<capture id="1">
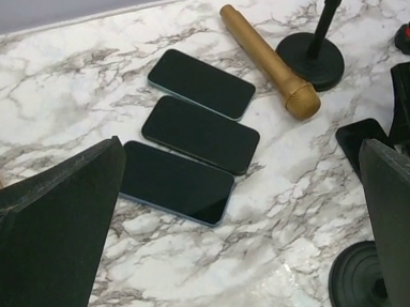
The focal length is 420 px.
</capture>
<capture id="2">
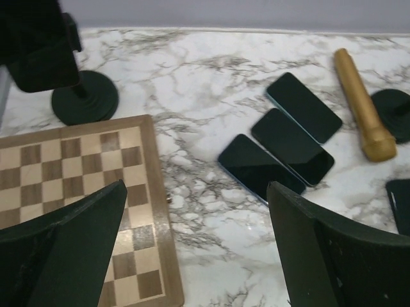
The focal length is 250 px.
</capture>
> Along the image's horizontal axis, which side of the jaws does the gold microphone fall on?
right
